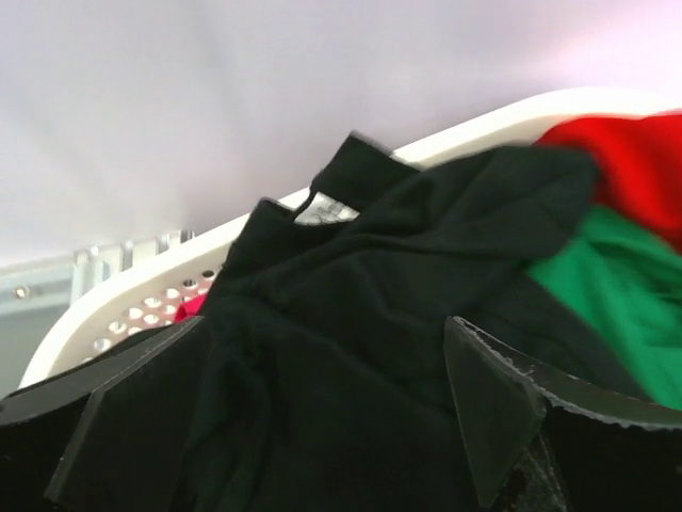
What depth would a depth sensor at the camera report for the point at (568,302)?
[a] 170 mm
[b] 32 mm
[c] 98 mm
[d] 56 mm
a
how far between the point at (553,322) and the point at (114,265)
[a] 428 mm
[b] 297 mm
b
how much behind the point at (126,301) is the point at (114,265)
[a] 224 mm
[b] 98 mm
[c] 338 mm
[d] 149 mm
b
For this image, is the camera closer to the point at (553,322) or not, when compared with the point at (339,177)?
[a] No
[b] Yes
b
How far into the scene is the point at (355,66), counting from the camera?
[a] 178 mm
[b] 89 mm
a
